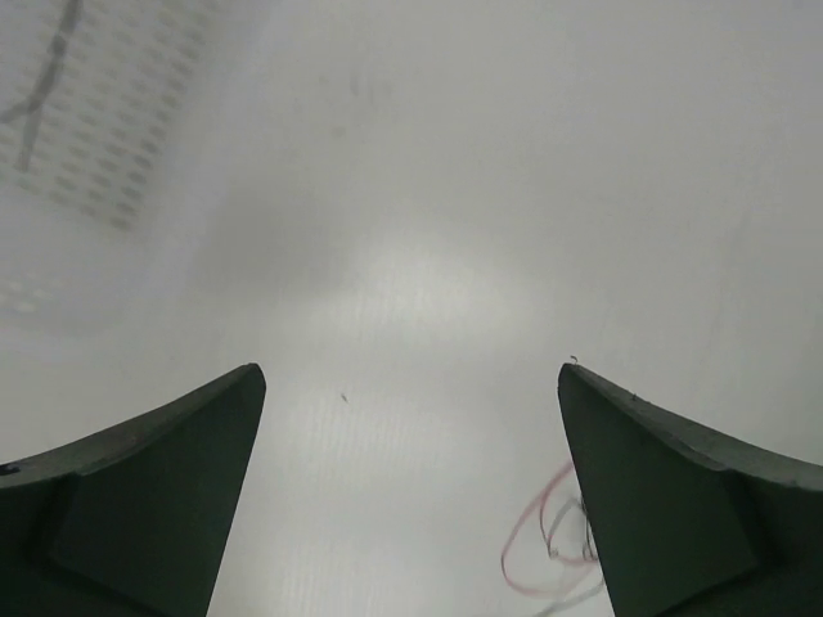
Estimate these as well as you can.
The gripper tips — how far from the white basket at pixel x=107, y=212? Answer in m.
Roughly 0.232 m.
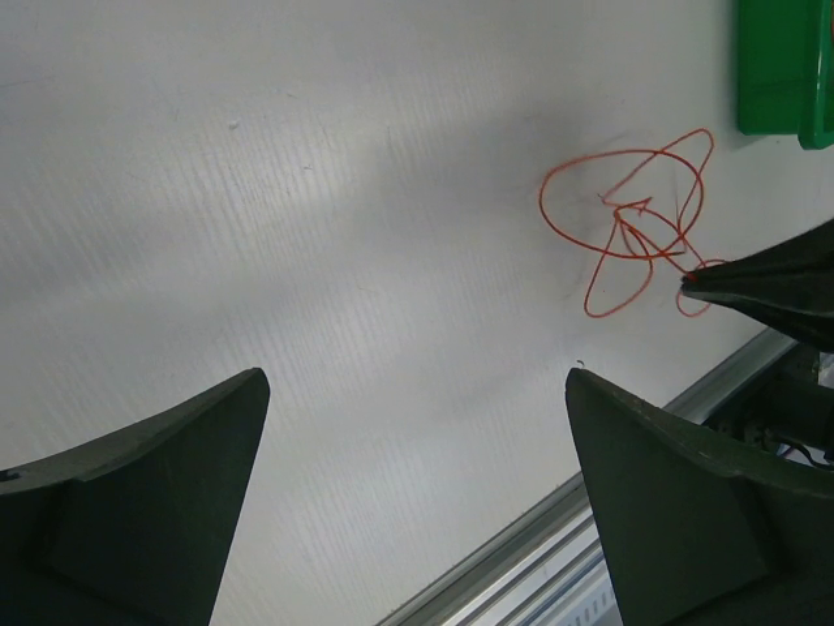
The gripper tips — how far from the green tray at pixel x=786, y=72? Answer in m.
Roughly 0.399 m.
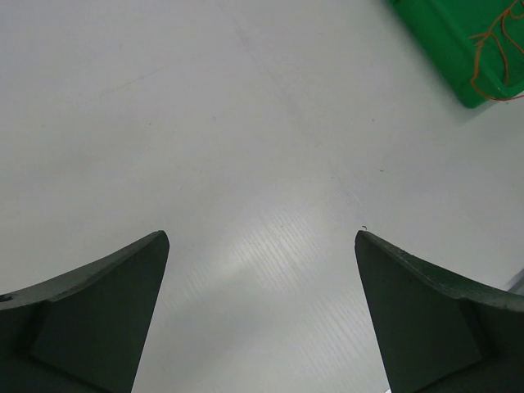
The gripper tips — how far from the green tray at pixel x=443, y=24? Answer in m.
Roughly 0.420 m.
